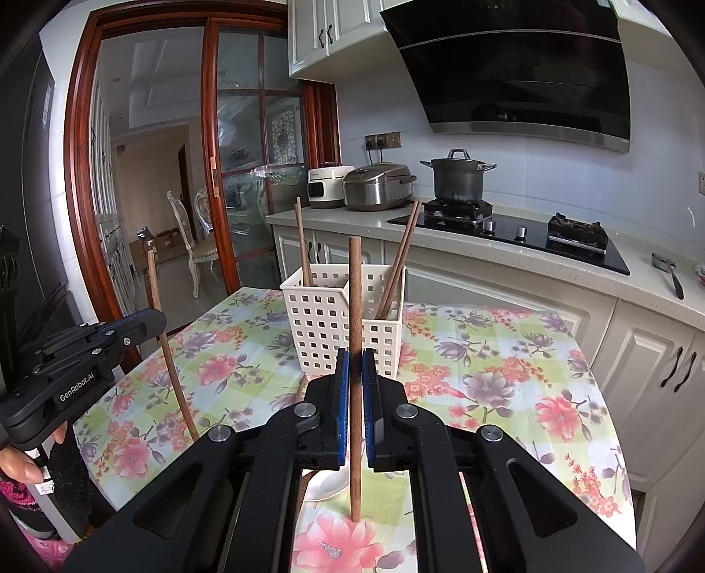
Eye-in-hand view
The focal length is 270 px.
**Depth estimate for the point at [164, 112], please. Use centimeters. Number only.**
299.2

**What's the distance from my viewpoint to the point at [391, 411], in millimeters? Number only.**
82

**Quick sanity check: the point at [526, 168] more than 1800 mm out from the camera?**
no

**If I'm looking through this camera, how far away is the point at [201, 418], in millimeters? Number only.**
309

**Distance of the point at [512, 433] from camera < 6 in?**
no

